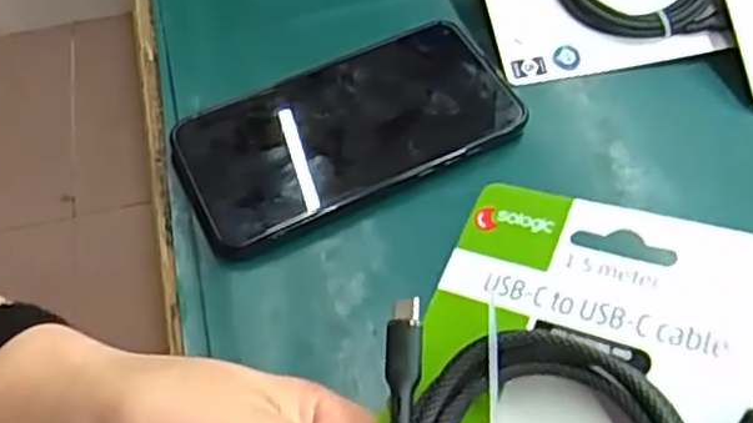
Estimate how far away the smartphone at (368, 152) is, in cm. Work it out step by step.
Opposite edges: (189, 202), (492, 63)
Real span across the view ≈ 15.7 cm
Apparent span = √((492 − 189)² + (202 − 63)²) = 333 px
Focal length ≈ 800 px
Depth = focal length × real span ÷ apparent span = 800 × 15.7 ÷ 333 = 37.7 cm
